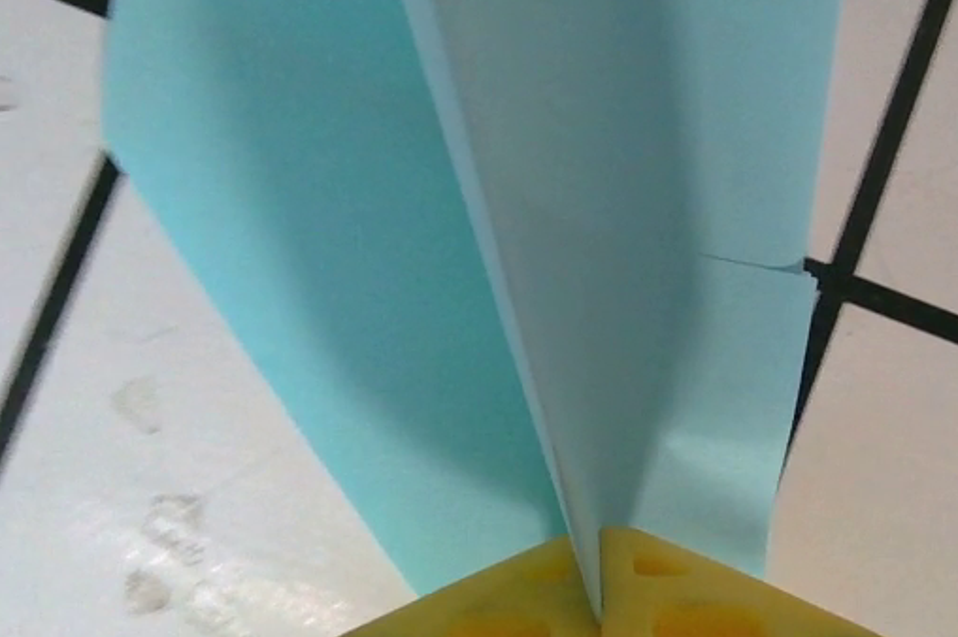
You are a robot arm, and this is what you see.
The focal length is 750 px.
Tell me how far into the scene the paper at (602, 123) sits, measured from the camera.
10.3 centimetres
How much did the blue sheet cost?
I can't tell the price of the blue sheet from a photo.
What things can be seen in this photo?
A folded light blue sheet, yellow gripper fingers, and a pale tiled surface with black lines.
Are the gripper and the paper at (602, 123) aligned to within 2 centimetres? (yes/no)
no
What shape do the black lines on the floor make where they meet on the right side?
A cross
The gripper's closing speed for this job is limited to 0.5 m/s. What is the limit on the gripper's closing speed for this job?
The gripper's closing speed is limited to 0.5 m/s.
